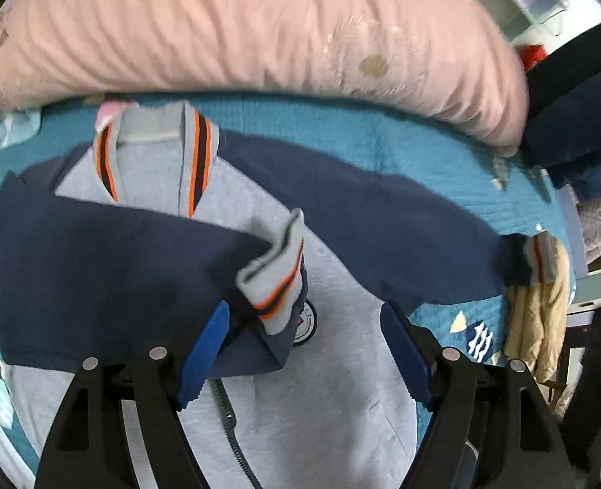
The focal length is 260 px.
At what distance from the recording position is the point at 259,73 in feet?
0.71

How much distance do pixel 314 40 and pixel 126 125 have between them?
21.7 centimetres

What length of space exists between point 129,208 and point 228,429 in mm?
219

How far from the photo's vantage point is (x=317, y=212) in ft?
0.85

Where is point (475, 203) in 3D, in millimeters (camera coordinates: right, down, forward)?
(312, -71, 371)

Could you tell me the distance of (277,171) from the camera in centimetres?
25.5

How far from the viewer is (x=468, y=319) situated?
0.30 m

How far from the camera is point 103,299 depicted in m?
0.17

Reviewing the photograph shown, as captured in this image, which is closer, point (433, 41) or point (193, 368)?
point (193, 368)

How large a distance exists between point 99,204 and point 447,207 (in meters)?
0.43

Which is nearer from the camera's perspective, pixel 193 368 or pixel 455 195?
pixel 193 368

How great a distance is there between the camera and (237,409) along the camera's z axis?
0.619 feet

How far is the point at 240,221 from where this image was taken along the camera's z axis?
9.24 inches

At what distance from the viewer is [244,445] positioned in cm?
17.9

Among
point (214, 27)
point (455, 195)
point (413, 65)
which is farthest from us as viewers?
point (455, 195)

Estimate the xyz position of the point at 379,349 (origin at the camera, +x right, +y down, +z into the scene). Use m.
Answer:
(0.083, 0.112, 0.246)

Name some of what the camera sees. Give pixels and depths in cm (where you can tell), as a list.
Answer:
- grey zip jacket [338,405]: 22.0 cm
- beige garment [532,322]
- long pink pillow [263,31]: 17.3 cm

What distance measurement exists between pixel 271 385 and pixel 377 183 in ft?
0.82
